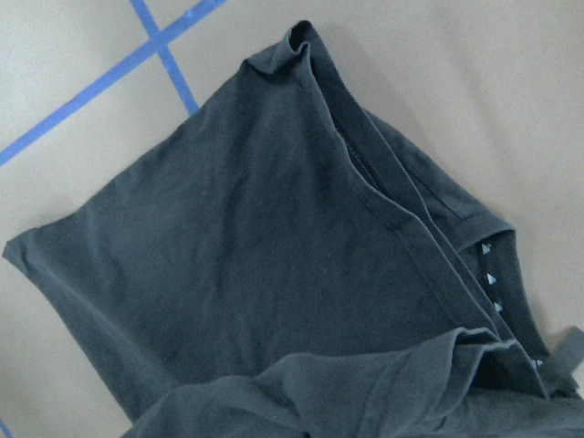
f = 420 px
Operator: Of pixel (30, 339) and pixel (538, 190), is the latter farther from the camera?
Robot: No.
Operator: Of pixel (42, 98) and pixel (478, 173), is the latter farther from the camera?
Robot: No.
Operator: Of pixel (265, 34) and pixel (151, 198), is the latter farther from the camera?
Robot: Yes.
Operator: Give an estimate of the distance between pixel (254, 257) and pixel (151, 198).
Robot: I'd say 10 centimetres.
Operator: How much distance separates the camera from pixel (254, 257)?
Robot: Approximately 32 centimetres.
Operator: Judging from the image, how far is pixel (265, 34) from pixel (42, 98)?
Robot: Best guess: 20 centimetres.
